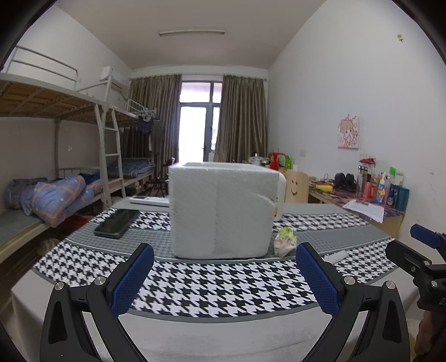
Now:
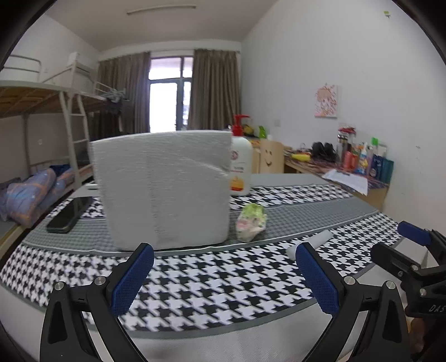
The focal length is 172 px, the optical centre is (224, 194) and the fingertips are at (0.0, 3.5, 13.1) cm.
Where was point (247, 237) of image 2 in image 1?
[282, 253]
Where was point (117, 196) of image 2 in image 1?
[186, 214]
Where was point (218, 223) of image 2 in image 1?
[263, 240]
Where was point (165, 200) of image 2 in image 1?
[226, 220]
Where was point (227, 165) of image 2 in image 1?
[273, 197]
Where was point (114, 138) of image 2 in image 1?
[190, 168]
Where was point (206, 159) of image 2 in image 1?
[261, 191]
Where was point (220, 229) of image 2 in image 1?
[264, 245]
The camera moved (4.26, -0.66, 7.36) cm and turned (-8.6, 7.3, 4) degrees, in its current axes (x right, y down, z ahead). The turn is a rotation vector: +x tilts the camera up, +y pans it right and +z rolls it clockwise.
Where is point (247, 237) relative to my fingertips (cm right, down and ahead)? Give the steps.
Match in image 1: (282, 253)
Lens distortion: too large to triangulate
Depth ≈ 25.6 cm
Right of the camera ≈ 3.6 cm
Down from the camera ≈ 6.6 cm
From the fingertips = (right, down, depth) - fingertips = (3.6, 6.6, 25.6) - (0.0, 3.5, 13.1) = (3.6, 3.1, 12.5) cm
If I closed now, would that point be between the fingertips? no
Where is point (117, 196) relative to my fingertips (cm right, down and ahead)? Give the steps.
Match in image 1: (186, 214)
Lens distortion: too large to triangulate
Depth ≈ 18.4 cm
Right of the camera ≈ -13.3 cm
Down from the camera ≈ 0.3 cm
From the fingertips = (right, down, depth) - fingertips = (-13.3, 0.3, 18.4) - (0.0, 3.5, 13.1) = (-13.3, -3.2, 5.3) cm
If I closed now, would that point be between the fingertips? no
